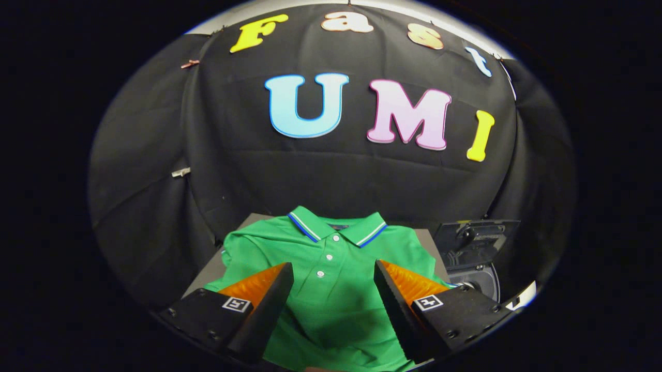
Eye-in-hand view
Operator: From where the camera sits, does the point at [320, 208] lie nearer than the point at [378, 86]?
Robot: no
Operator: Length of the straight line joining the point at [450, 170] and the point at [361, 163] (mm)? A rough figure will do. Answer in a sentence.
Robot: The 3D distance between the point at [450, 170] and the point at [361, 163] comes to 441 mm.
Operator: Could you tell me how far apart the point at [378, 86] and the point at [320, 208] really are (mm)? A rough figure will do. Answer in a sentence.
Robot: The direct distance between the point at [378, 86] and the point at [320, 208] works out to 669 mm.
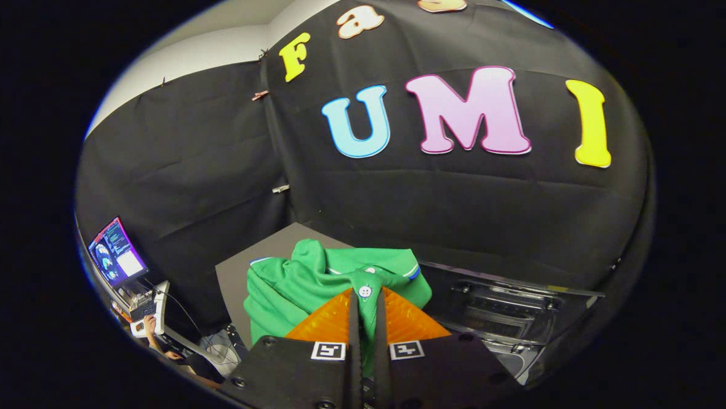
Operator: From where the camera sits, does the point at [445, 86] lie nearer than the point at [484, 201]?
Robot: yes
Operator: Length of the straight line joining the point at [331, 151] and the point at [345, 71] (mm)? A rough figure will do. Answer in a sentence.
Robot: The 3D distance between the point at [331, 151] and the point at [345, 71] comes to 439 mm.
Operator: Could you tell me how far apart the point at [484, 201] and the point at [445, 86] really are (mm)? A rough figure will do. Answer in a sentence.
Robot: The direct distance between the point at [484, 201] and the point at [445, 86] works out to 453 mm.
